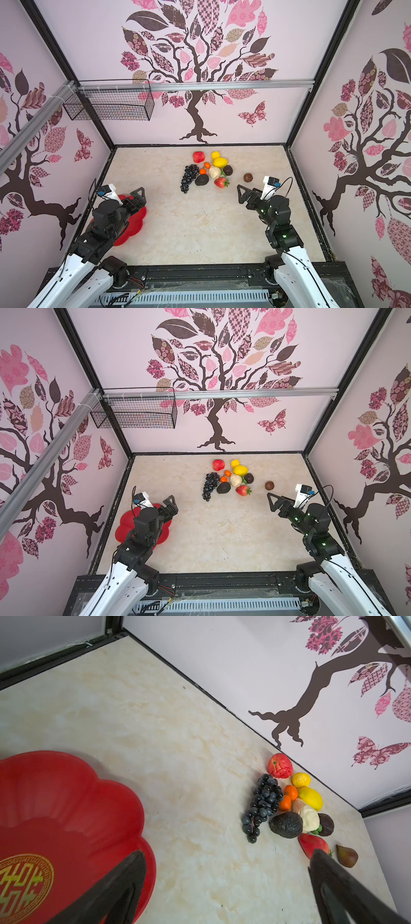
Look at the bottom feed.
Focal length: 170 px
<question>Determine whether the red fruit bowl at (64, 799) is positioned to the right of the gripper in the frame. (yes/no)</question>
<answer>no</answer>
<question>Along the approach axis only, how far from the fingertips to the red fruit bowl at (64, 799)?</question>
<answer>around 11.7 centimeters</answer>
